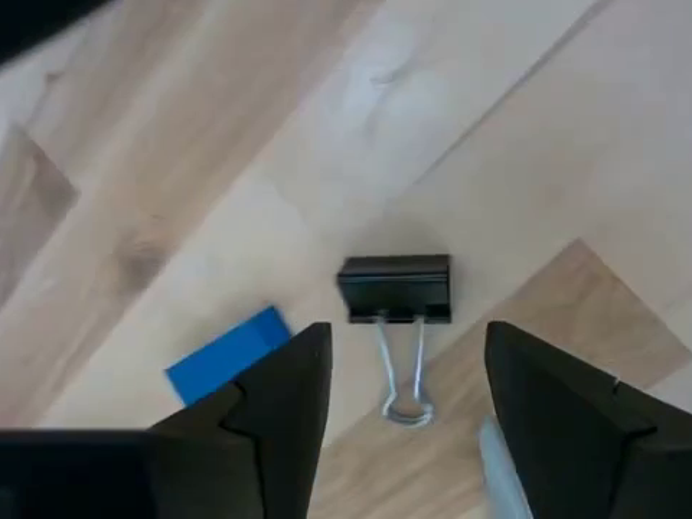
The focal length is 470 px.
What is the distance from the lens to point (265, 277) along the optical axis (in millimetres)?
161

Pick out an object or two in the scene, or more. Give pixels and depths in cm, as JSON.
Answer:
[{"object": "small black binder clip", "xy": [395, 293], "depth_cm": 13.9}]

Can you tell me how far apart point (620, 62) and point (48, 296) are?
217mm

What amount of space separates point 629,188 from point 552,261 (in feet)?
0.090

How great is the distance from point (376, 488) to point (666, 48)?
6.20 inches

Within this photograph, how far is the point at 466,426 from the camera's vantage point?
147 millimetres

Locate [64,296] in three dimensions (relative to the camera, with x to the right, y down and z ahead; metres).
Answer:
(-0.113, 0.015, 0.191)

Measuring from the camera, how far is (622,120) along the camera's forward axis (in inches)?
4.67

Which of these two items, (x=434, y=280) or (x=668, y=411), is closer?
(x=668, y=411)

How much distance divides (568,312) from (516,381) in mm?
56

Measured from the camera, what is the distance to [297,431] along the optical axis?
0.249ft

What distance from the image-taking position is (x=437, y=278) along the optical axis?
0.133 m

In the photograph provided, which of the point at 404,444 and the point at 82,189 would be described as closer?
the point at 404,444

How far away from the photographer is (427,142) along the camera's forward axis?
136 mm

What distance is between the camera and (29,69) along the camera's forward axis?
177 millimetres

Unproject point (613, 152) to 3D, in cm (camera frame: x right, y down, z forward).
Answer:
(7.1, -2.9, 12.0)

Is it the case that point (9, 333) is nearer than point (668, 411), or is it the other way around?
point (668, 411)

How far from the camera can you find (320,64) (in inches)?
5.59
